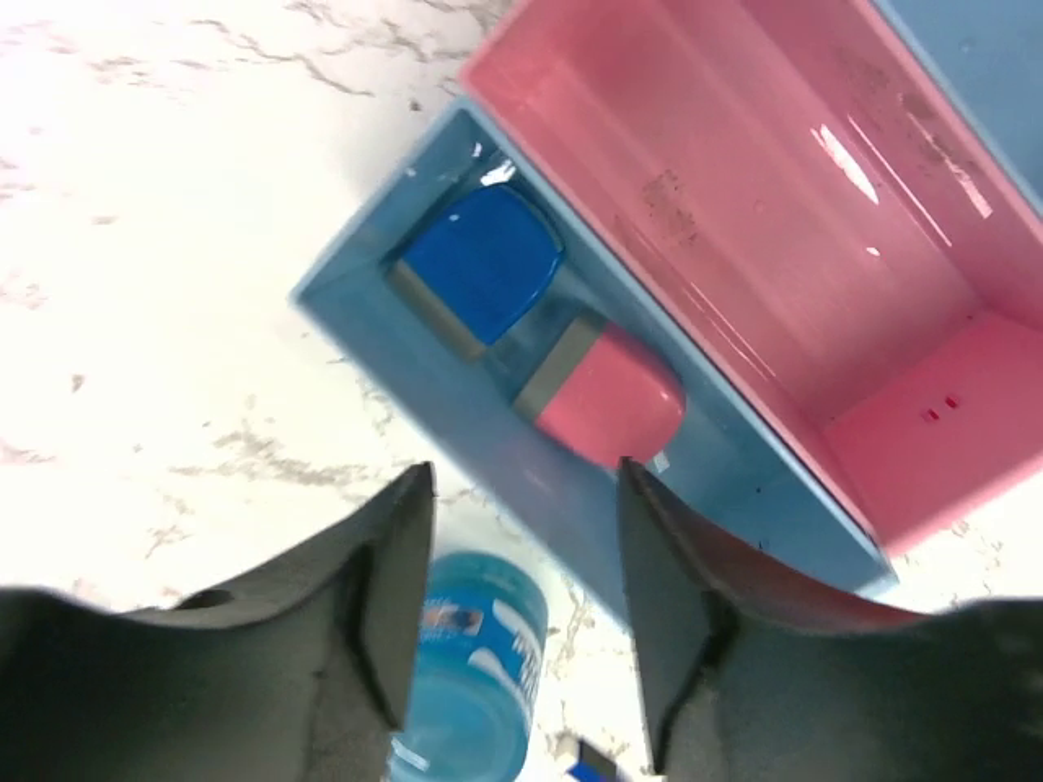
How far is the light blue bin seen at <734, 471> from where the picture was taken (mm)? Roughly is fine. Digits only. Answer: 245
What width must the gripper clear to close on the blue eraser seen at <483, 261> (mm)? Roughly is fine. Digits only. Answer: 53
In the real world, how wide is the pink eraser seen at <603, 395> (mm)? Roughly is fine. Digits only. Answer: 51
